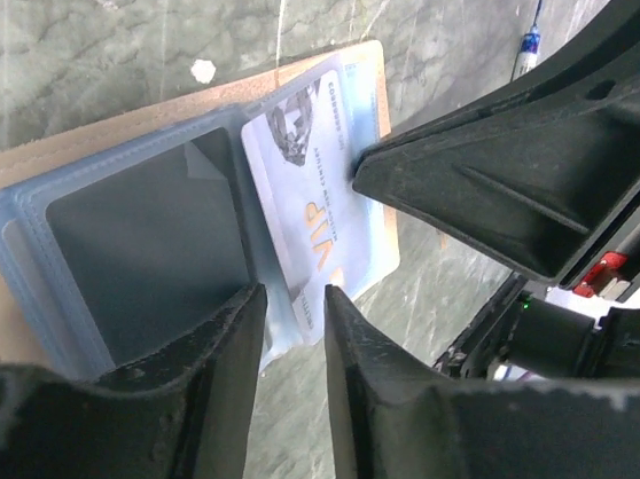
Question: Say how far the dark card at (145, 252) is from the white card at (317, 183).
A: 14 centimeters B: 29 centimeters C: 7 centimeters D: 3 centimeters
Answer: C: 7 centimeters

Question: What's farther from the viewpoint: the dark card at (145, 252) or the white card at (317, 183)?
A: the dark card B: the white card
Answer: B: the white card

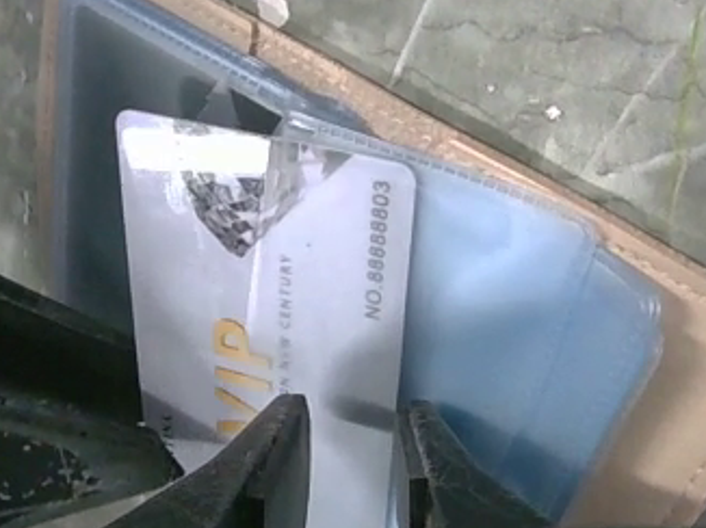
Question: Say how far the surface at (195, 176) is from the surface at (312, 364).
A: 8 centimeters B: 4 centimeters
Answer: B: 4 centimeters

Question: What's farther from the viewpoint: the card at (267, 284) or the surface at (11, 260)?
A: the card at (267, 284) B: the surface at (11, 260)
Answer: B: the surface at (11, 260)

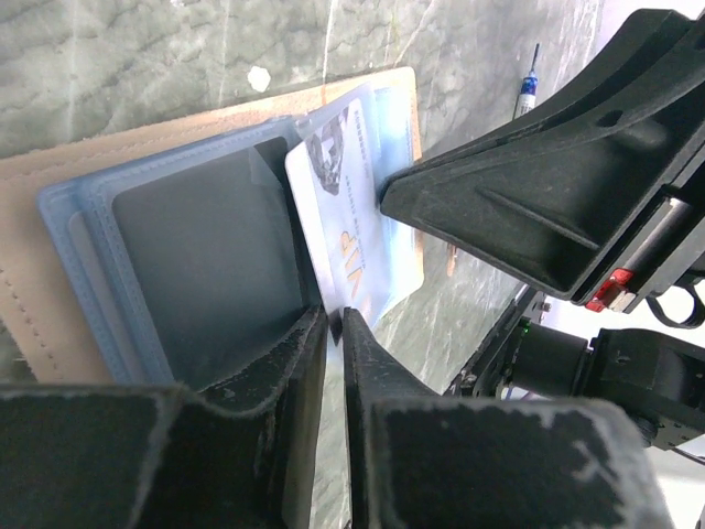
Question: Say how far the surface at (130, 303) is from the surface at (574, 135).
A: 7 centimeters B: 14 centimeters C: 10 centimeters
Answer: B: 14 centimeters

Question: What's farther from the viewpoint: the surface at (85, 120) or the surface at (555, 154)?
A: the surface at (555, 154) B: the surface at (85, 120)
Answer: A: the surface at (555, 154)

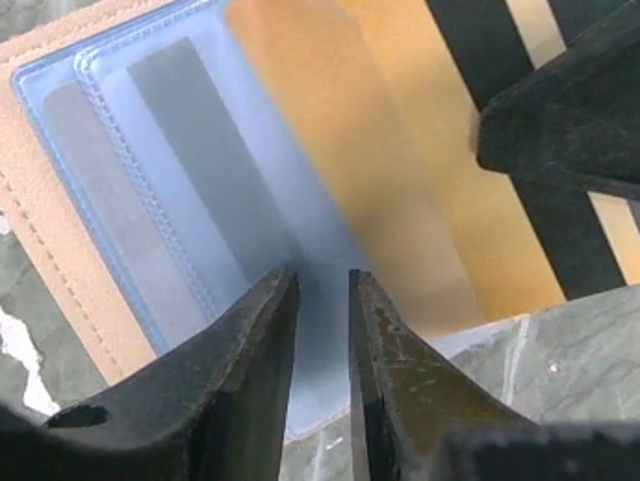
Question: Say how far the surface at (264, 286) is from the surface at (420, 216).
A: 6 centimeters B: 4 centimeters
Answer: B: 4 centimeters

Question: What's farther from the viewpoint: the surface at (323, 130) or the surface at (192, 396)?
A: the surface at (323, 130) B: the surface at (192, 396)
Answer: A: the surface at (323, 130)

